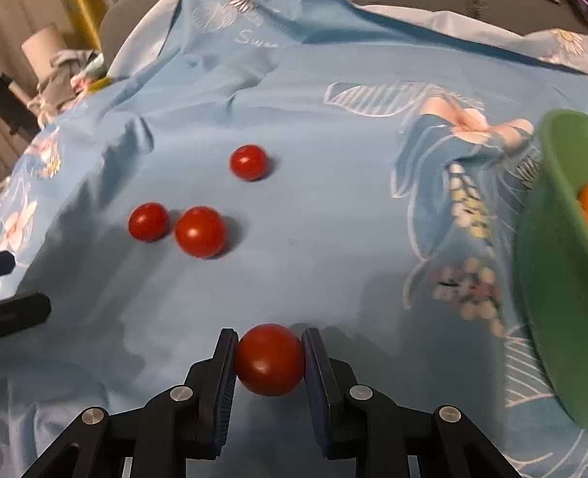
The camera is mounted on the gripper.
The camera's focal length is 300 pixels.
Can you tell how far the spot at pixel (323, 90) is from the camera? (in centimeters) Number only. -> 22.8
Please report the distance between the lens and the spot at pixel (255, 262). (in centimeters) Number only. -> 17.1
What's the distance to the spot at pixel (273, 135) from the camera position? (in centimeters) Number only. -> 24.0
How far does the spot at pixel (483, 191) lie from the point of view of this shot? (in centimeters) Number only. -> 15.1
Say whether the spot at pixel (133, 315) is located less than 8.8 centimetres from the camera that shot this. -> no
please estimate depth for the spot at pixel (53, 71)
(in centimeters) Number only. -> 46.0
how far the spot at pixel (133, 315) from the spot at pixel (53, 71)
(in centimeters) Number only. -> 73.4
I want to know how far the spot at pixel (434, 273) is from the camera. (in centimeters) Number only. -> 14.3
